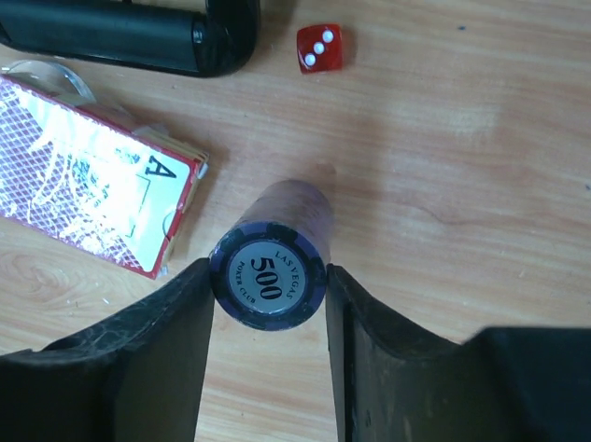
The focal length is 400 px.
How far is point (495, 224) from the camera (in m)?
0.181
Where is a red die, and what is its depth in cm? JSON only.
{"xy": [319, 48], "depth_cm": 15.6}
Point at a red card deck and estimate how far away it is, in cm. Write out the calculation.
Position in the image: (85, 196)
Opposite edges: (54, 237), (109, 107)
Apparent size = sqrt((109 - 54)^2 + (237 - 107)^2) = 141 px
Physical size ≈ 6.7 cm
Depth = focal length * physical size / apparent size = 400 * 6.7 / 141 = 19.0 cm
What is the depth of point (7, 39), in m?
0.175
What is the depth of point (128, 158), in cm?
17.5
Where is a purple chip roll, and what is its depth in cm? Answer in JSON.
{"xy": [269, 280], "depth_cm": 13.0}
